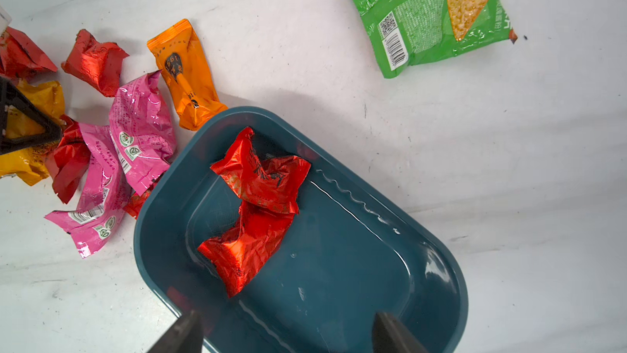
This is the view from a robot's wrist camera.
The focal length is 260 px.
In this image, how far are the gripper's fingertips from the red tea bag @ (239,251)? Roughly is fine.
13 centimeters
After a 33 centimeters push forward along its pointing axis, is the end effector still shy of the red sachet @ (94,59)? True or false?
False
Identify whether the end effector should move up or down in the wrist image to point at the red sachet @ (94,59).
Up
If I wanted my jaws lined up with the red sachet @ (94,59), how far would I slide sideways? Roughly is fine.
Left: 20 centimeters
